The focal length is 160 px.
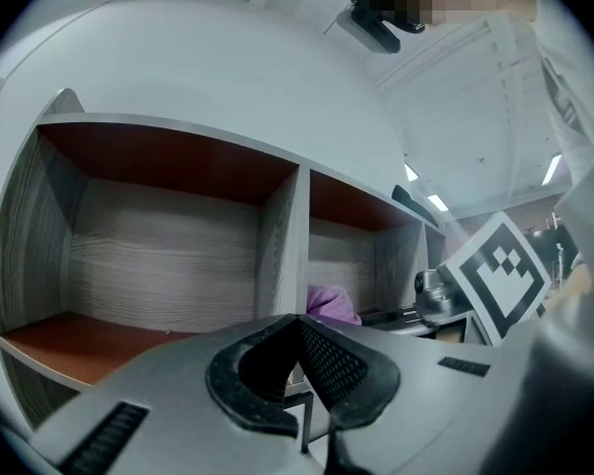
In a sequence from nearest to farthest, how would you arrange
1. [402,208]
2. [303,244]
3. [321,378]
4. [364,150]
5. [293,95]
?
1. [321,378]
2. [303,244]
3. [402,208]
4. [293,95]
5. [364,150]

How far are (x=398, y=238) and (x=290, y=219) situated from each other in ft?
1.051

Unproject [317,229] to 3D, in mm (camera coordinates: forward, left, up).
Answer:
(316, -42, 17)

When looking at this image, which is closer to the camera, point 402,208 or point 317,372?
point 317,372

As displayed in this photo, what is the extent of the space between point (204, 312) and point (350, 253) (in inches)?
12.11

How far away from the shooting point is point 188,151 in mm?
121

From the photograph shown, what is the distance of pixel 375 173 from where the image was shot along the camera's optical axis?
18.84 inches

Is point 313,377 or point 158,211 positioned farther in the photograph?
point 158,211

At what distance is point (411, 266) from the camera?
30.7 centimetres

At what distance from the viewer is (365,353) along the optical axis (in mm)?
55

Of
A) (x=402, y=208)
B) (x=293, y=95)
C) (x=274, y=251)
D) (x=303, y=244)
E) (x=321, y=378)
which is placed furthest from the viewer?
(x=293, y=95)

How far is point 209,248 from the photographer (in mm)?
213

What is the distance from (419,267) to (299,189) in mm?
324

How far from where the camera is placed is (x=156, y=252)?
0.575 feet

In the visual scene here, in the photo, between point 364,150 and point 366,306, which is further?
point 364,150

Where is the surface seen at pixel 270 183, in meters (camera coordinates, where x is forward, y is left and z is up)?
(0.185, 0.032, 0.066)

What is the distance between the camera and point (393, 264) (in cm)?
34.9

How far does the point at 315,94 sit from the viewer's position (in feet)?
1.355

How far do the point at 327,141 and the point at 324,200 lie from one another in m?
0.263

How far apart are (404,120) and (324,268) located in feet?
7.682

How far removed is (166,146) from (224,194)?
0.360ft

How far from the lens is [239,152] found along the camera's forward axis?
12.9 centimetres

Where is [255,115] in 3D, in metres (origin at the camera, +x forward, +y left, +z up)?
(0.292, 0.093, 0.272)
